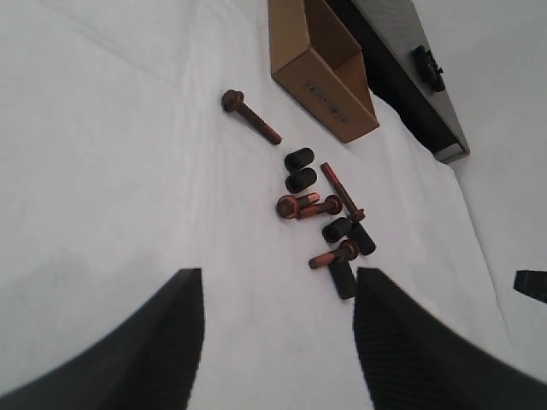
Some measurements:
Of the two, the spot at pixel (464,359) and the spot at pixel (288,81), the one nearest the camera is the spot at pixel (464,359).
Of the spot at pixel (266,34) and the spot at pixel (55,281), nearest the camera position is the spot at pixel (55,281).
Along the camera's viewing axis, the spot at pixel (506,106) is 969 millimetres out.
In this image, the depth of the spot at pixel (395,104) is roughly 827 millimetres.
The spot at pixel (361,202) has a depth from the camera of 502 millimetres.
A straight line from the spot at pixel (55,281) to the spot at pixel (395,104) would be 747 millimetres long.
